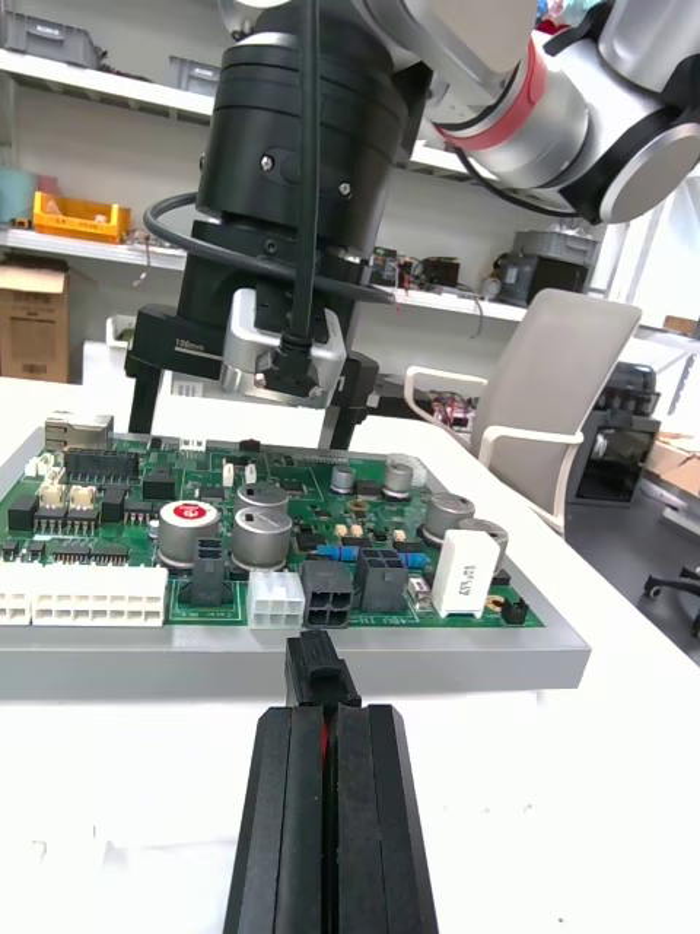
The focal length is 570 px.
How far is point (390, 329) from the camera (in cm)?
296.1
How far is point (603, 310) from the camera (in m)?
1.359
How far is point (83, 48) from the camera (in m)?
2.023
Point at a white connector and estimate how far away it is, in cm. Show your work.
Pixel: (269, 599)
Opposite edges: (248, 599), (304, 599)
Size in pixels = 304 - 248 = 56 px
Physical size ≈ 1.5 cm
Distance from the camera = focal length × physical size / size in pixels = 570 × 1.5 / 56 = 15.3 cm
